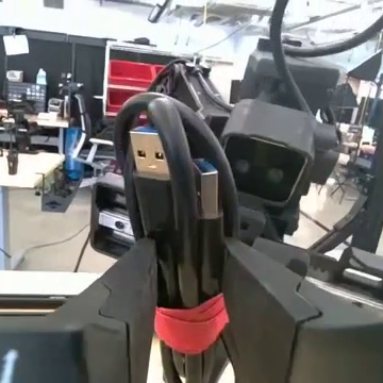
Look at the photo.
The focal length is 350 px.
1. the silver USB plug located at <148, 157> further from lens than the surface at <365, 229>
no
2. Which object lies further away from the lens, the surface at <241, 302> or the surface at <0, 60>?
the surface at <0, 60>
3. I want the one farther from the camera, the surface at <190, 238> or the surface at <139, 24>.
the surface at <139, 24>
